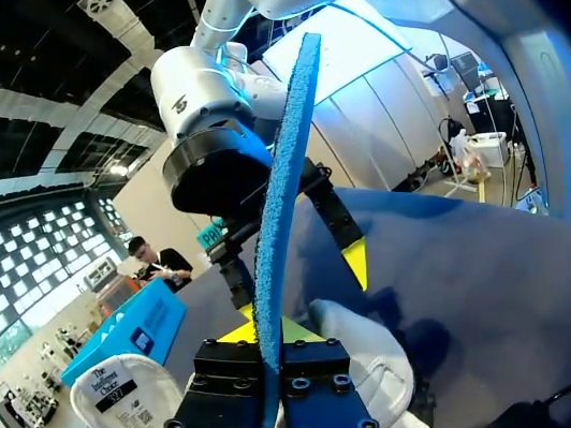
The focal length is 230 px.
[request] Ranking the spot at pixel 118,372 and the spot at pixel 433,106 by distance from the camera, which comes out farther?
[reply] the spot at pixel 433,106
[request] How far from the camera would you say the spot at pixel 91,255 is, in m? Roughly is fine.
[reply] 4.7 m
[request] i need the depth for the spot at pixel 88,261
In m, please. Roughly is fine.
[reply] 4.6 m
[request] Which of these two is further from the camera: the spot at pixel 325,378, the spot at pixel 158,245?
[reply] the spot at pixel 158,245
